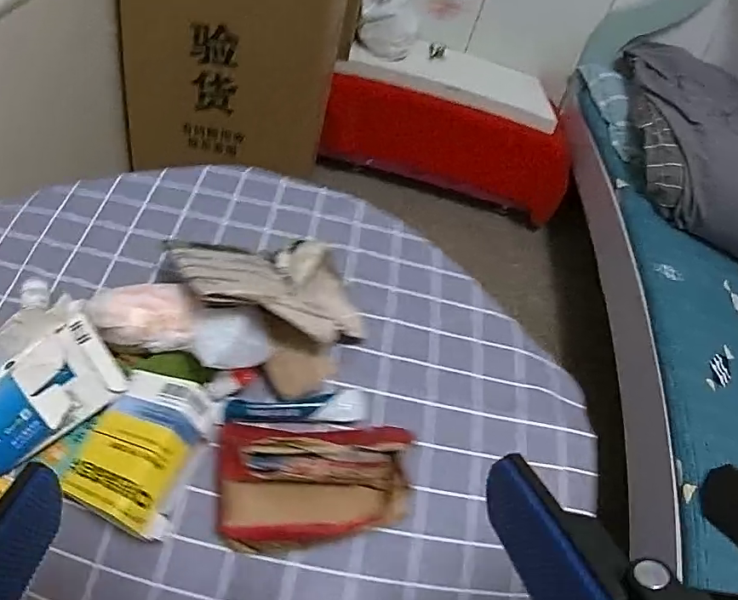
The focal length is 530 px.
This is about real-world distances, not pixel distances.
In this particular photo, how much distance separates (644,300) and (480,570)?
2.941ft

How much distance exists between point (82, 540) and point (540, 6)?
5.767ft

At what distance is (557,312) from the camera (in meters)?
1.488

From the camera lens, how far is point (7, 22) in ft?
1.885

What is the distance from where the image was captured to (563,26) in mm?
1468

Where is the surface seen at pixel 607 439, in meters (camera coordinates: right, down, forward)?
(0.639, 0.351, 1.245)

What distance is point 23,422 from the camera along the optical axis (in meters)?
0.265

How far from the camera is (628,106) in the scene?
1.367 m

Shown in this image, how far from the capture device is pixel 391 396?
0.380m

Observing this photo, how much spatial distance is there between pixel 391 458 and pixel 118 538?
0.581 ft

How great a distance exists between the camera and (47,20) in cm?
67.7

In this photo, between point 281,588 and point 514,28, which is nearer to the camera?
point 281,588

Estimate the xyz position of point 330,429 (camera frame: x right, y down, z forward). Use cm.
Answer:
(-2.4, 8.7, 34.6)

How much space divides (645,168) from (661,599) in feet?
4.429

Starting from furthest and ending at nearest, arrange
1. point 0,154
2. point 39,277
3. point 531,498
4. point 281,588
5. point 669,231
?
point 669,231 → point 0,154 → point 39,277 → point 281,588 → point 531,498

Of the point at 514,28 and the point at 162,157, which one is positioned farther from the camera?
the point at 514,28

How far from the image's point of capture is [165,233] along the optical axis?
1.383 feet

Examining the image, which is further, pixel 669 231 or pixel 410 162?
pixel 410 162

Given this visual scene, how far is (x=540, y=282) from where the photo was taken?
5.083ft

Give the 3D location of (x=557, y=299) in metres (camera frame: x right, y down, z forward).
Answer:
(0.577, -0.006, 1.525)

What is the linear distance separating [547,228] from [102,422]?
166.2 centimetres

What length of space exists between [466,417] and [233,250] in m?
0.218

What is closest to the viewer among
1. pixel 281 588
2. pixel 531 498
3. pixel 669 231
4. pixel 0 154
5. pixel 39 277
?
pixel 531 498
